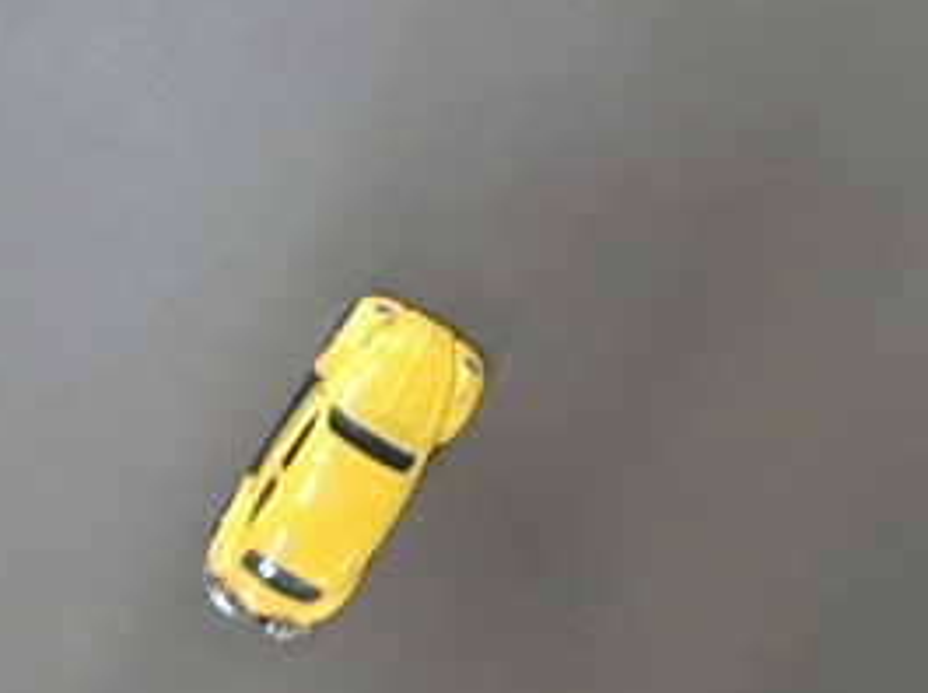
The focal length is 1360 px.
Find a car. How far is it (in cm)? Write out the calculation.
Pixel: (344, 463)
Opposite edges: (249, 614), (435, 321)
Span in the image = sqrt((435 - 249)^2 + (614 - 321)^2) = 347 px
True span ≈ 10.6 cm
Distance from the camera = focal length * true span / span in the image = 1360 * 10.6 / 347 = 41.5 cm
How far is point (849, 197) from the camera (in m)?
0.422
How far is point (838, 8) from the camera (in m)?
0.413
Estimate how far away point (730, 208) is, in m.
0.422
